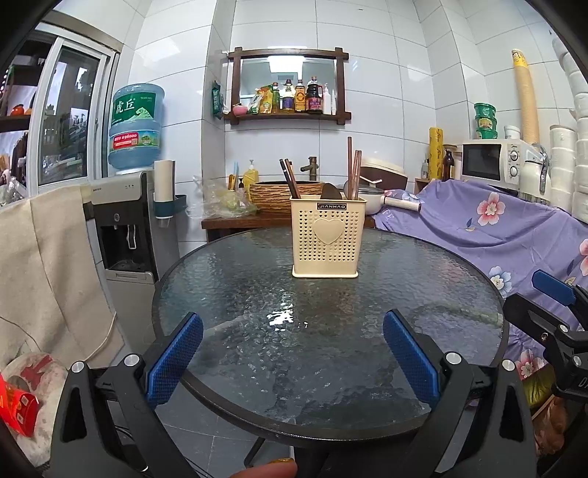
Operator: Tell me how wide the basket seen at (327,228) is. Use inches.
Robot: 5.1
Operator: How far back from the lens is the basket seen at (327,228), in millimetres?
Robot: 408
